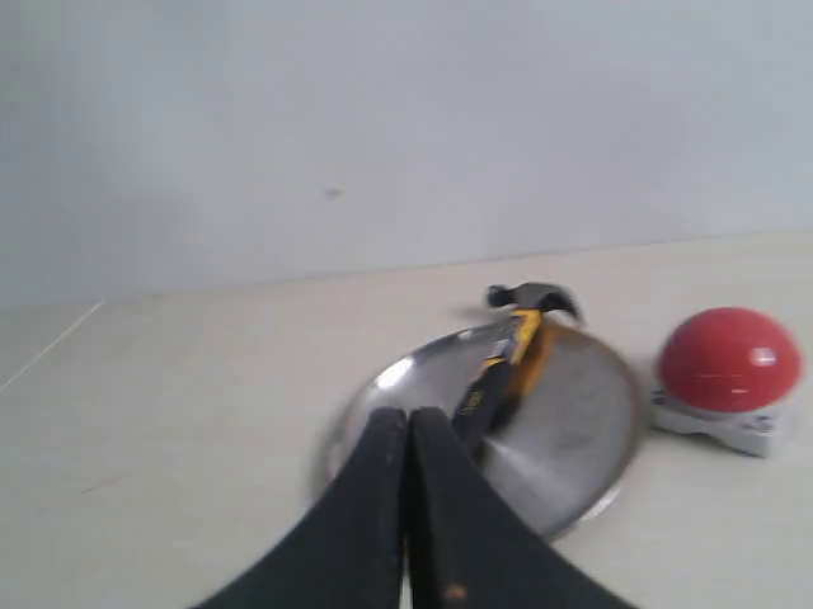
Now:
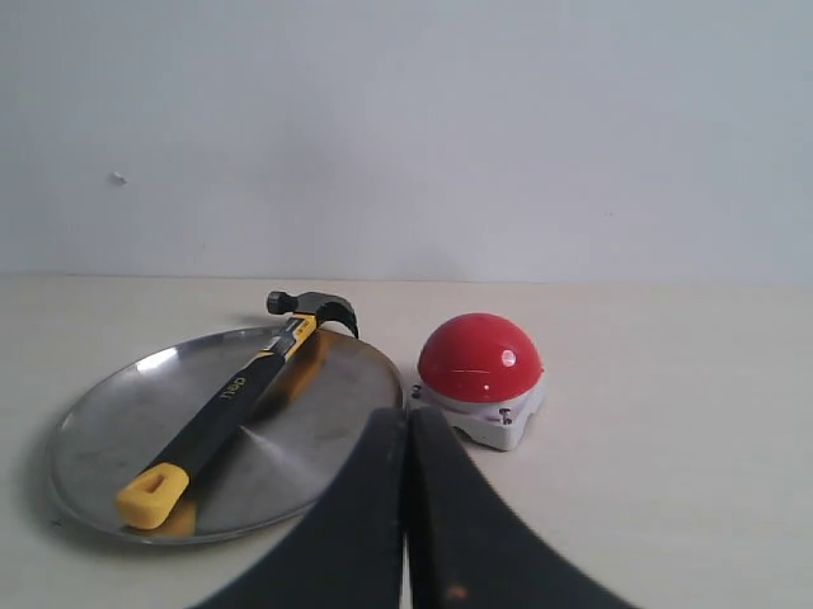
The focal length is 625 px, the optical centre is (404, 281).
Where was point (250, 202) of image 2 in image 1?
[450, 195]
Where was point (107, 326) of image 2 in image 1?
[347, 333]
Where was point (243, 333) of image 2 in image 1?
[468, 333]
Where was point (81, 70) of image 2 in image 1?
[283, 106]
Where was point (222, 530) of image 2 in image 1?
hidden
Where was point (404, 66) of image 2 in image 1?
[590, 30]
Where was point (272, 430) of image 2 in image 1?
[512, 438]
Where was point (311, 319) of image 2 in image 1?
[534, 314]
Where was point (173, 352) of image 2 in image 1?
[410, 361]
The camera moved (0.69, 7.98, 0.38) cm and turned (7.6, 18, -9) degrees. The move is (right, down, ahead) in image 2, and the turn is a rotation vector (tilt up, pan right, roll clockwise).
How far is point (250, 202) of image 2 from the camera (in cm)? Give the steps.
Match in image 1: (450, 195)
Lens distortion: small
Corrected for the turn = (450, 195) rotated by (-7.6, -18, 9) degrees = (258, 270)
Disparity in y = 270 - 202 = 68 px
Pixels from centre = 270 - 281 = -11 px
Depth = (focal length * move down - pixels from centre * move ahead) / disparity = (625 * 7.98 - (-11) * 0.38) / 68 = (4987.5 - (-4.18)) / 68 = 4991.68 / 68 = 73.4 cm
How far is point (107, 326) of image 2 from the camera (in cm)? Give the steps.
Match in image 1: (347, 333)
Lens distortion: small
Corrected for the turn = (347, 333) rotated by (-7.6, -18, 9) degrees = (117, 399)
Disparity in y = 399 - 326 = 73 px
Pixels from centre = 399 - 281 = 118 px
Depth = (focal length * move down - pixels from centre * move ahead) / disparity = (625 * 7.98 - 118 * 0.38) / 73 = (4987.5 - 44.84) / 73 = 4942.66 / 73 = 67.7 cm
